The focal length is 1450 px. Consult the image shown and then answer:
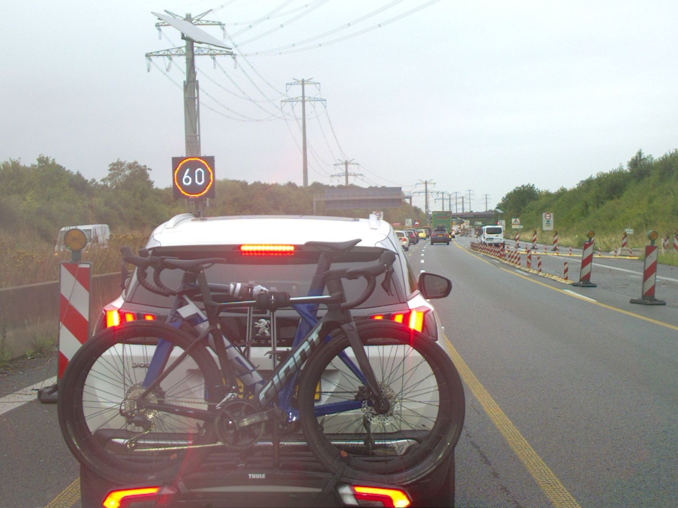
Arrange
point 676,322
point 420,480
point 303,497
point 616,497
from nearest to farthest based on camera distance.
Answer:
1. point 303,497
2. point 420,480
3. point 616,497
4. point 676,322

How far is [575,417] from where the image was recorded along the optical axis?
38.1ft

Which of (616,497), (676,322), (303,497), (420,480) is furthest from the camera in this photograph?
(676,322)

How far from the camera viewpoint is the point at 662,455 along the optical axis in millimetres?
9875

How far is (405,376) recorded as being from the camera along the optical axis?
6542 mm

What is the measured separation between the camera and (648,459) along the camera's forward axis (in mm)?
9606

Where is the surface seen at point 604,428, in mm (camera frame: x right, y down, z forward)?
(2028, 1326, 11079)

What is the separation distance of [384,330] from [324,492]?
968 millimetres

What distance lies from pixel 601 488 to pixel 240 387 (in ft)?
10.4

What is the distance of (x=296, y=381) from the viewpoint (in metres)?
5.79

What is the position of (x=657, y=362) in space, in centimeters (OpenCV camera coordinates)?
(362, 123, 1648)

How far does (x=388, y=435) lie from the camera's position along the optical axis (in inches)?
248

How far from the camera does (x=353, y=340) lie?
596cm

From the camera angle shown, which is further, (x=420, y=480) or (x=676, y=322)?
(x=676, y=322)

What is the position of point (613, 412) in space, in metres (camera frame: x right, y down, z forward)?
(2.29, 1.32, 12.08)

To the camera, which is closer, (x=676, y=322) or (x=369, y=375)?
(x=369, y=375)

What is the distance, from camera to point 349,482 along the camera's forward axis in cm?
583

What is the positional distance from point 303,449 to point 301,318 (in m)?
0.61

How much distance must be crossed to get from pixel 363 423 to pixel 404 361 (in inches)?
13.4

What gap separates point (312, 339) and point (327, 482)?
627mm

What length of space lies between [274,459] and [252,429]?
153 millimetres

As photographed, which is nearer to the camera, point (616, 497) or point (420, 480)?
point (420, 480)

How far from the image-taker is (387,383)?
612 cm
